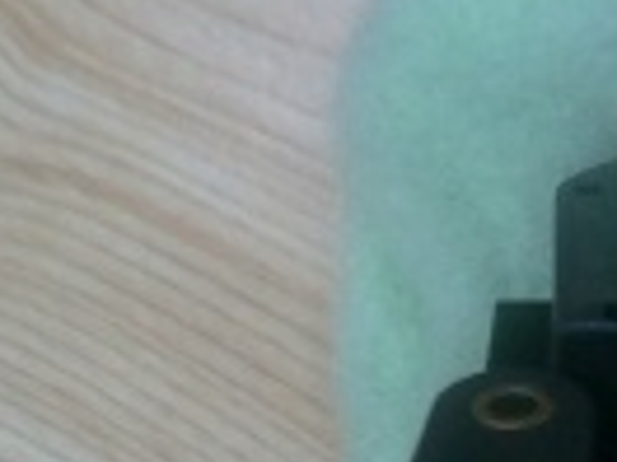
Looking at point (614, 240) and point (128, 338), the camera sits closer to point (614, 240).
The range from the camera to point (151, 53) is fifteen centimetres.
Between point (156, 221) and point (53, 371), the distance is two centimetres.
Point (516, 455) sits seven centimetres from the camera.
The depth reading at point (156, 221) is fourteen centimetres.
